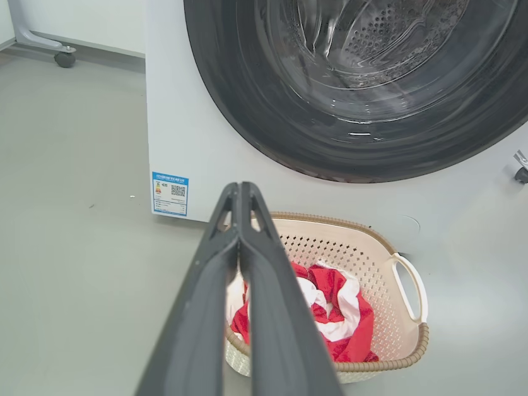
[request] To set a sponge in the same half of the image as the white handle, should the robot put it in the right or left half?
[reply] right
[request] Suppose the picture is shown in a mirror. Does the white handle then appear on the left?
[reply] yes
